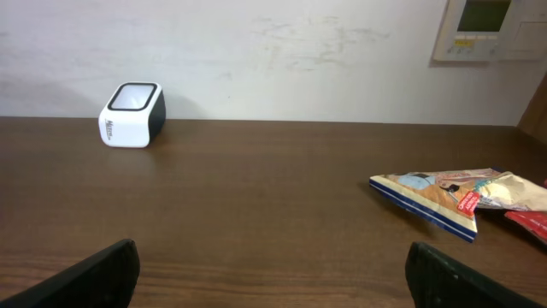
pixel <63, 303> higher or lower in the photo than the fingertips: Lower.
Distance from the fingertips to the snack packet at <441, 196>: 29 cm.
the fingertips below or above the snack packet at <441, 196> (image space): Below.
